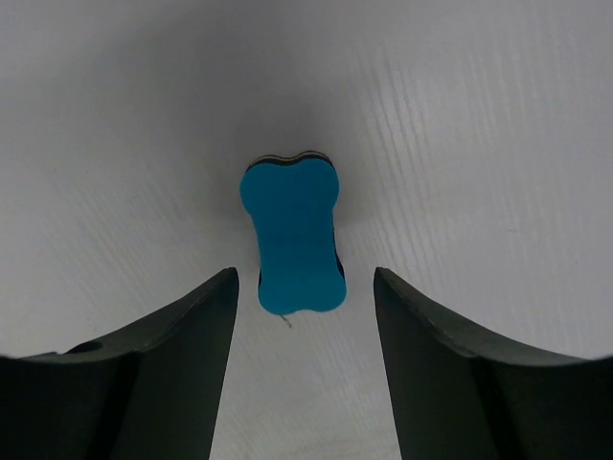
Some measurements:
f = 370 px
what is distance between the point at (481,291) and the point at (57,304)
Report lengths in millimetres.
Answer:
223mm
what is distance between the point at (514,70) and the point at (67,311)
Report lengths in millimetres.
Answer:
244mm
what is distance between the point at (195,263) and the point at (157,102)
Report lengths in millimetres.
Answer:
77mm
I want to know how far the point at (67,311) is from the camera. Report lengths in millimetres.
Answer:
198mm
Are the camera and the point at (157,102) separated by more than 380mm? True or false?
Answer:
false
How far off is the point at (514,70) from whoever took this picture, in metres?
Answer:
0.158m
